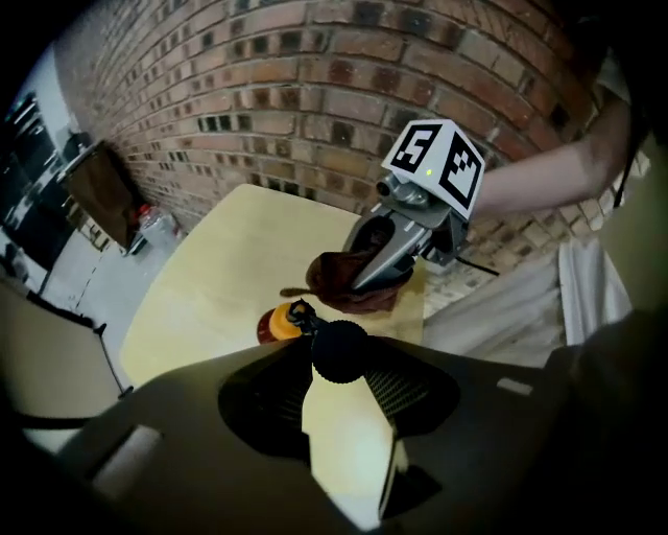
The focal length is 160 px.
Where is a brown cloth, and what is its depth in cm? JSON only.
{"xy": [332, 272], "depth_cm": 15.2}
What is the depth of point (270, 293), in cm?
28.9
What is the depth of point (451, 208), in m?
0.11
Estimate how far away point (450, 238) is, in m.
0.13
